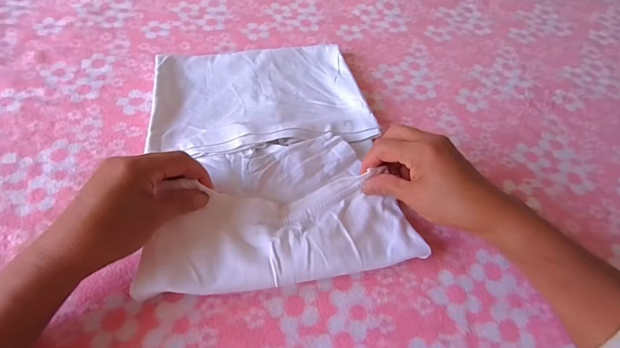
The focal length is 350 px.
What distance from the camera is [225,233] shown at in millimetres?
311

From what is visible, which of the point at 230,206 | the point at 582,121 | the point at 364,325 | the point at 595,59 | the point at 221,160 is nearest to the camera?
the point at 364,325

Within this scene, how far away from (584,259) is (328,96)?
0.31m

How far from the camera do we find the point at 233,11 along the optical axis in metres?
0.57

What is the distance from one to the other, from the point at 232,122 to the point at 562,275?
34.2cm

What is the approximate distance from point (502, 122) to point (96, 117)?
0.51 meters

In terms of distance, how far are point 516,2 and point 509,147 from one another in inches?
15.37

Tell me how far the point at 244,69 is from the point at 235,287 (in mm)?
296

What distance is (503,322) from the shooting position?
0.31 m

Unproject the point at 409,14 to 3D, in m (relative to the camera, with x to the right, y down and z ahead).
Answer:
(0.172, -0.275, 0.607)

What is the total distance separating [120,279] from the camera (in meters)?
0.30

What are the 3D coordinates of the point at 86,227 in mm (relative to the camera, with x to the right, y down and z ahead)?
(-155, 37, 245)

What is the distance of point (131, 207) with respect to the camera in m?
0.27

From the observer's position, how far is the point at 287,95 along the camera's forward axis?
448 mm

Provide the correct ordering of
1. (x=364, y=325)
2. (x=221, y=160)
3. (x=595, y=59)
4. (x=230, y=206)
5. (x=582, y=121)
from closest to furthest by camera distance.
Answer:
(x=364, y=325) < (x=230, y=206) < (x=221, y=160) < (x=582, y=121) < (x=595, y=59)

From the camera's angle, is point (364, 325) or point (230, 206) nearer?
point (364, 325)

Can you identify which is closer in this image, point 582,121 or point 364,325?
point 364,325

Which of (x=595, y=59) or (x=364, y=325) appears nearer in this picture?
(x=364, y=325)

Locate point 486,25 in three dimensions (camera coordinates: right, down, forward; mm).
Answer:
(304, -256, 610)

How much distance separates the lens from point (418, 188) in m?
0.32

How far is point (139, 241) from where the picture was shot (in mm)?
279

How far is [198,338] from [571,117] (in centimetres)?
53.6

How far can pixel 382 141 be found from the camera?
0.33 metres
